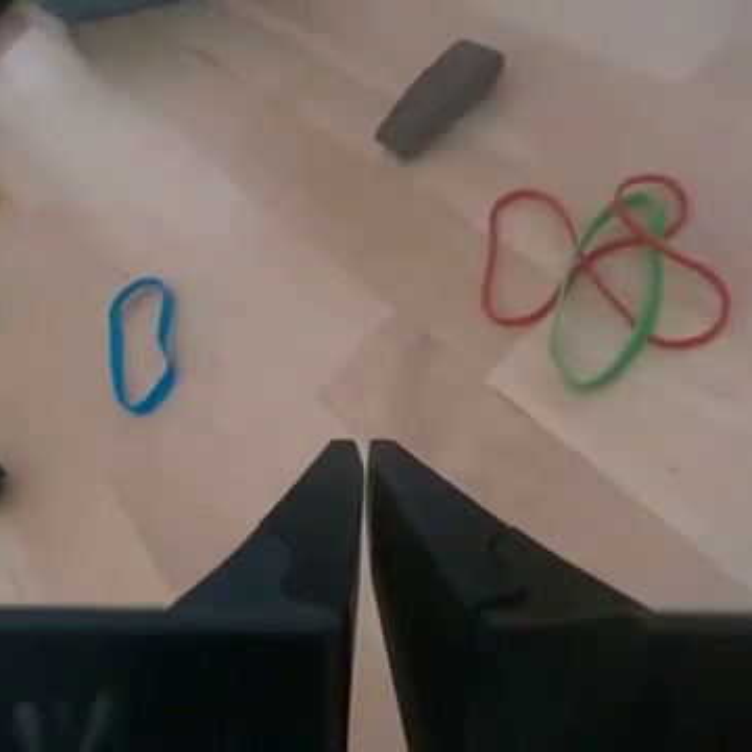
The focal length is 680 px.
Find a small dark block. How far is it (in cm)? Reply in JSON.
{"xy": [456, 82], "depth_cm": 29.2}
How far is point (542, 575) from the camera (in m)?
0.066
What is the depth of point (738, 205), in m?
0.236
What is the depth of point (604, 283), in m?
0.244
